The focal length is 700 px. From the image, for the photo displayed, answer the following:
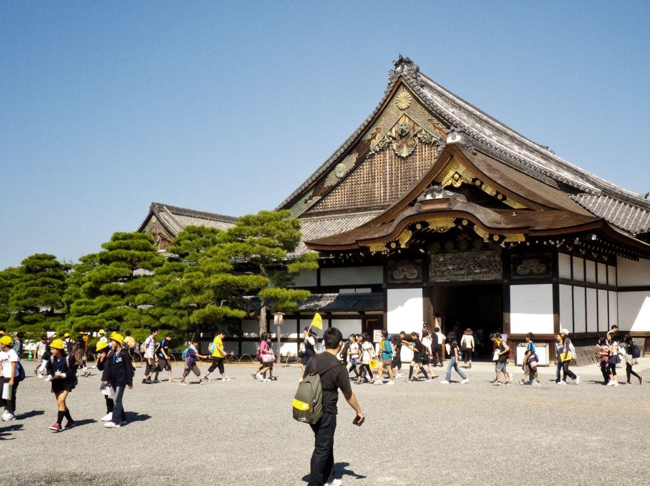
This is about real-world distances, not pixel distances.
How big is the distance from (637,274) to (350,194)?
14780mm

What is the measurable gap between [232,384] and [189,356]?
1.76 m

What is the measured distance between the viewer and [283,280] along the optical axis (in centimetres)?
3209

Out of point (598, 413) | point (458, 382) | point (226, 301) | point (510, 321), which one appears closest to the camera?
point (598, 413)

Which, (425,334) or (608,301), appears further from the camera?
(608,301)

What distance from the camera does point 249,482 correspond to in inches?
330

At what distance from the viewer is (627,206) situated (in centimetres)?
3179

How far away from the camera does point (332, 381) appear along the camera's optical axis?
7888 mm

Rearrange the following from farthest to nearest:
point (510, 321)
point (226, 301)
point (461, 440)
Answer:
point (226, 301) → point (510, 321) → point (461, 440)

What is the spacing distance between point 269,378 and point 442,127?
16.8 metres

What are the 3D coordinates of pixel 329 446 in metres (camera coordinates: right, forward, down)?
(0.05, 7.77, 2.27)

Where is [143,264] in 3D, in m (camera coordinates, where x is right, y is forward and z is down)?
(-9.39, 36.55, 1.10)

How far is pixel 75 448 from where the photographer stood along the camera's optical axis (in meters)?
11.1

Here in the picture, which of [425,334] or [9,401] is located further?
[425,334]

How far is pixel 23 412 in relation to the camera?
1593 centimetres

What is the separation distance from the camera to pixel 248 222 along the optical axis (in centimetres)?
3211

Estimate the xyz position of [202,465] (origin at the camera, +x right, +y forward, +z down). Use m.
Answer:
(-1.64, 9.41, 2.99)

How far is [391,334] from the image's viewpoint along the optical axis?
97.2 ft

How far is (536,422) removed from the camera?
1280 cm

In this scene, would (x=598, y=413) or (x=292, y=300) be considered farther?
(x=292, y=300)

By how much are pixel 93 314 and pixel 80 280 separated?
14.2 feet

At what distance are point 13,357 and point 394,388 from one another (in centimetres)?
1012

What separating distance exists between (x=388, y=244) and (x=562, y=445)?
1851cm
